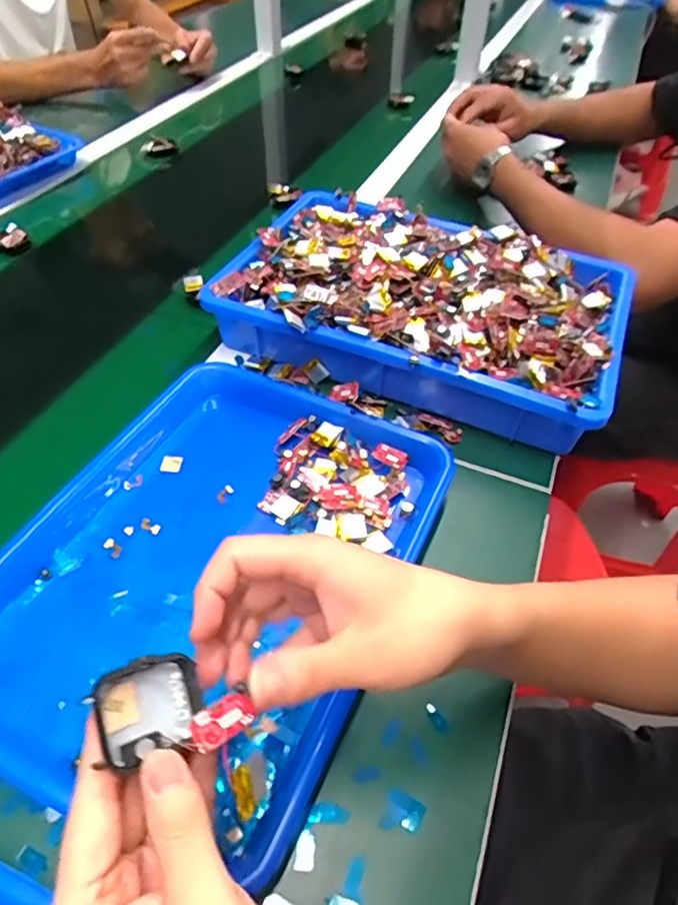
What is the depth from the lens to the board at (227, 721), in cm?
24.1
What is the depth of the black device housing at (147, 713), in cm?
23.3
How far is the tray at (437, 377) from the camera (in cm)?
57.7
